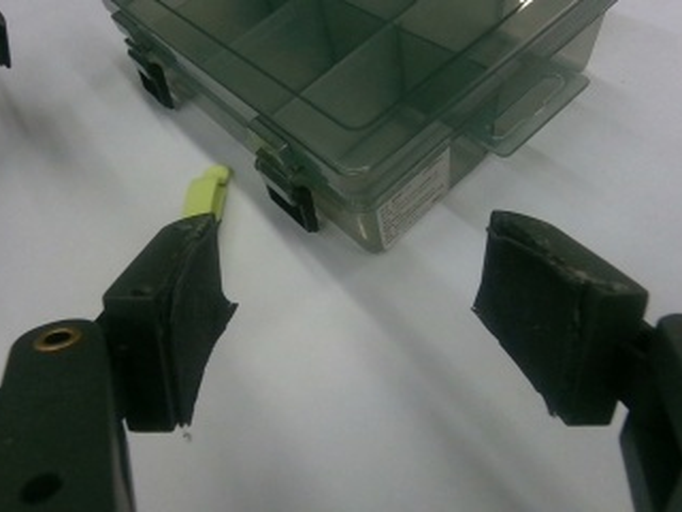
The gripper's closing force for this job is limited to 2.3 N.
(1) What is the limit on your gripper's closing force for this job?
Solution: The closing force is limited to 2.3 N.
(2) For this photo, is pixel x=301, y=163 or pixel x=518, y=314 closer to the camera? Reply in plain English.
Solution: Pixel x=518, y=314 is closer.
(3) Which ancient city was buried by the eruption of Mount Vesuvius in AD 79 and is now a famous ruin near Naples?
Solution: Pompeii
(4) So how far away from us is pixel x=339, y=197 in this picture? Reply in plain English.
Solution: The depth is 14.8 cm.
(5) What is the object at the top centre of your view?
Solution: A clear greenish compartment case
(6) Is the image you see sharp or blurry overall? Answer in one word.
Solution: Blurry
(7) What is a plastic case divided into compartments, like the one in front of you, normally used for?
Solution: It is normally used for storing and sorting small items.
